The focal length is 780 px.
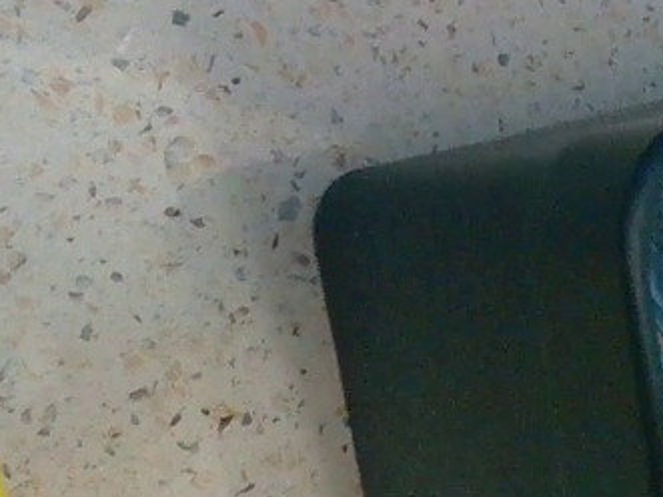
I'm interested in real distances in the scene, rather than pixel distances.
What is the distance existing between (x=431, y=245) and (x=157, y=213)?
0.05 metres

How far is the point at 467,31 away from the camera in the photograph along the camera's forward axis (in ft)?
0.54

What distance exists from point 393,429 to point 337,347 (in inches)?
0.80

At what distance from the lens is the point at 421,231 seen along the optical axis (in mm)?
115

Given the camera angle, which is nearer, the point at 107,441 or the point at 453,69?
the point at 107,441

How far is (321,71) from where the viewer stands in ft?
0.48

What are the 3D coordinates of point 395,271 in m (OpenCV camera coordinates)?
(0.010, 0.004, 0.123)

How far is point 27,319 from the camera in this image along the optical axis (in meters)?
0.12

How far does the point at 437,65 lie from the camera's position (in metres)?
0.16

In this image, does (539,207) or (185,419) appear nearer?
(539,207)

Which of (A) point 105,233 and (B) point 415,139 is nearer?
(A) point 105,233

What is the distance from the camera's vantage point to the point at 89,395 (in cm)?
12.8

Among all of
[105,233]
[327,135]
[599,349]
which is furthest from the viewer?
[327,135]

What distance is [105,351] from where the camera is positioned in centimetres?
12.9

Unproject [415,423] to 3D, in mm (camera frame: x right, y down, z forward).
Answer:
(14, 28, 128)

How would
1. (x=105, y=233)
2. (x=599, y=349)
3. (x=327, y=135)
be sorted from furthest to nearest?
(x=327, y=135)
(x=105, y=233)
(x=599, y=349)

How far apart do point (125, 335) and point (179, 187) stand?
2.6 centimetres

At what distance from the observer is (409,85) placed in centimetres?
15.7

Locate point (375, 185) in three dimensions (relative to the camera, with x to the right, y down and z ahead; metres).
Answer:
(0.008, -0.011, 0.132)

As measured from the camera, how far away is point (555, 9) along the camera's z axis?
6.99 inches

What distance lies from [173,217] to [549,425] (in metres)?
0.07

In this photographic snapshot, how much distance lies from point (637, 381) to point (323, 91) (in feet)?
0.28
